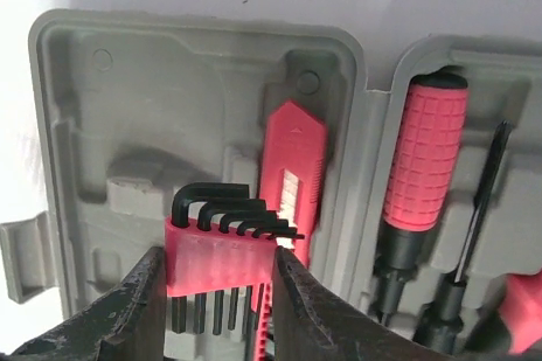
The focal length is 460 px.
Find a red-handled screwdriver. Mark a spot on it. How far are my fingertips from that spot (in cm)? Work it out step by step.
Where the fingertips would meet: at (220, 255), depth ≈ 14.9 cm
Red-handled screwdriver: at (426, 150), depth ≈ 15.3 cm
Ahead = object depth - fingertip depth = 15.3 - 14.9 = 0.4 cm
Right of the fingertips ≈ 7.0 cm
Down from the fingertips ≈ -3.5 cm
Total distance = √(ahead² + right² + down²) = √(0.4² + 7.0² + (-3.5)²) = 7.8 cm
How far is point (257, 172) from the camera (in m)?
0.185
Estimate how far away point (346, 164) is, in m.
0.163
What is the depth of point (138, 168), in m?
0.193
